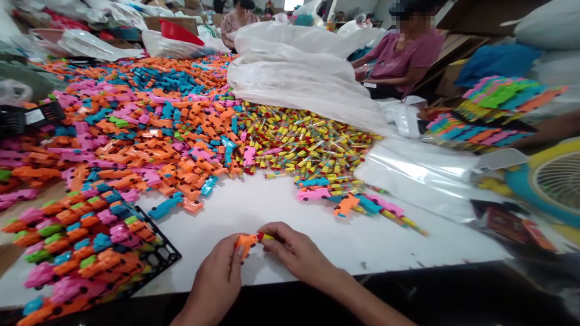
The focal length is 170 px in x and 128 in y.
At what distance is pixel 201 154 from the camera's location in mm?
412

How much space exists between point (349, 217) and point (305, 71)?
0.694m

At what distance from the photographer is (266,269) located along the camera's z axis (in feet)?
1.023

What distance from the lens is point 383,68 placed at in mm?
1250

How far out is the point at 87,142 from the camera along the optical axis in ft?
1.179

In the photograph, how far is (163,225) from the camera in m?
0.317

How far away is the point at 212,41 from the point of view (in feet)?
4.479

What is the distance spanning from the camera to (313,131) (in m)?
0.523

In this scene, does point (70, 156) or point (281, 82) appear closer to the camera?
point (70, 156)

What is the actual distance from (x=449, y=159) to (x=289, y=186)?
532 millimetres

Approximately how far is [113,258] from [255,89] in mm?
578

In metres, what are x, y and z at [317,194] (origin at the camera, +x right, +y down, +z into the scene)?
(0.059, 0.098, 0.433)

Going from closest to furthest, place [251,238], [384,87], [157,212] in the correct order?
[251,238] < [157,212] < [384,87]

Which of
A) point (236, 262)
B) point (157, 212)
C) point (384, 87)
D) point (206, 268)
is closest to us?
point (206, 268)

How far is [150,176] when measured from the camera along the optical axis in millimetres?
360

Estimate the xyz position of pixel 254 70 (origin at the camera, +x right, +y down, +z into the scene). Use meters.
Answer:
(-0.124, -0.431, 0.566)

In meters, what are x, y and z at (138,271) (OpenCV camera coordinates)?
(-0.208, 0.199, 0.212)

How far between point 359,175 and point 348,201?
121mm

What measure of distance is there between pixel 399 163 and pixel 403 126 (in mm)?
354

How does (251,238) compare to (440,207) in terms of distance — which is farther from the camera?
(440,207)

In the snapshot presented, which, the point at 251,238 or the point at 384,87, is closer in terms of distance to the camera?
the point at 251,238

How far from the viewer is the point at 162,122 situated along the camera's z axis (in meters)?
0.416

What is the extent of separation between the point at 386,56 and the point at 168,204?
5.394ft
